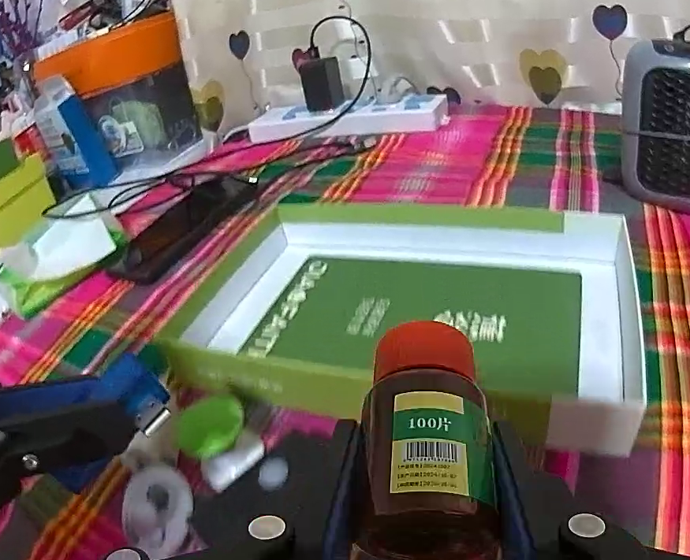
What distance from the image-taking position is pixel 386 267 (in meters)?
0.315

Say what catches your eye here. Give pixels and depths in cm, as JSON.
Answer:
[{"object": "brown pill bottle", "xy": [430, 454], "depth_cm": 8.9}, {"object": "green-lidded pot", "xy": [211, 423], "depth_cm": 20.1}, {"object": "blue tester", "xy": [132, 391], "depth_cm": 15.2}]

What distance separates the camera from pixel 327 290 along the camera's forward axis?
12.14 inches

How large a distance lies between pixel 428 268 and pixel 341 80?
39.1 cm

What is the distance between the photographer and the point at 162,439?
0.681 ft

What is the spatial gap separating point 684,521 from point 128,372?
0.216 metres

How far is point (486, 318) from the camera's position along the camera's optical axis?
256 millimetres

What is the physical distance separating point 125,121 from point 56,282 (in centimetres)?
34.1

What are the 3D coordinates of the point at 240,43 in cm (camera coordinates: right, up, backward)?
(-16.6, 35.1, -65.5)

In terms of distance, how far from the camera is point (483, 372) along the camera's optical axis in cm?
22.6

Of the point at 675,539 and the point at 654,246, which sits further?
the point at 654,246

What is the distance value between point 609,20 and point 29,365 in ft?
2.206

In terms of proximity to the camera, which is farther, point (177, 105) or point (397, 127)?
point (177, 105)

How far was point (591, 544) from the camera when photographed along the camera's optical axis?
0.062 metres

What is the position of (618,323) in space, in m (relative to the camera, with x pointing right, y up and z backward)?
(0.145, -0.022, -0.229)

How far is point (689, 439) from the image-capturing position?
0.163 metres

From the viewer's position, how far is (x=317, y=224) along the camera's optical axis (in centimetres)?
34.5

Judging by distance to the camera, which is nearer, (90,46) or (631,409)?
(631,409)
